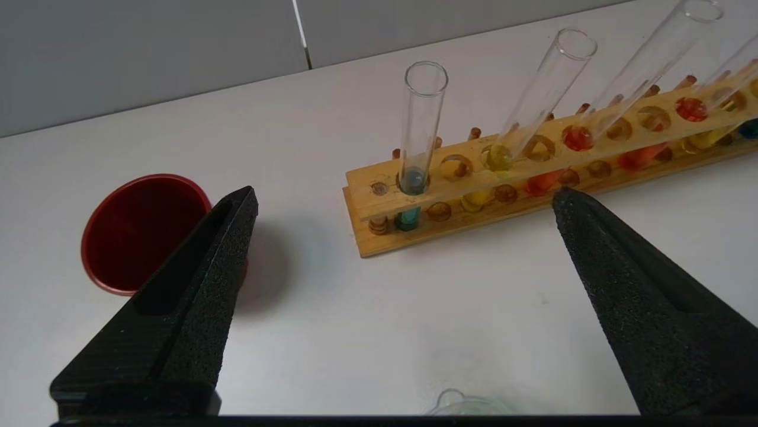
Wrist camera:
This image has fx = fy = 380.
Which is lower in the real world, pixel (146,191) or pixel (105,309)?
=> pixel (105,309)
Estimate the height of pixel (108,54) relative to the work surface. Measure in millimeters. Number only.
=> 72
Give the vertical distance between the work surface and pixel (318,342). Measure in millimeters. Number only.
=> 0
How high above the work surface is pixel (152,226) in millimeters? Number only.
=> 50
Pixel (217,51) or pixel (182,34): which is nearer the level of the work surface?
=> pixel (217,51)
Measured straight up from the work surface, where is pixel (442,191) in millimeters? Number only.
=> 88
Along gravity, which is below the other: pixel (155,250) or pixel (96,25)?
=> pixel (155,250)
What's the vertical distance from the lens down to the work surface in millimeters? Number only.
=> 312
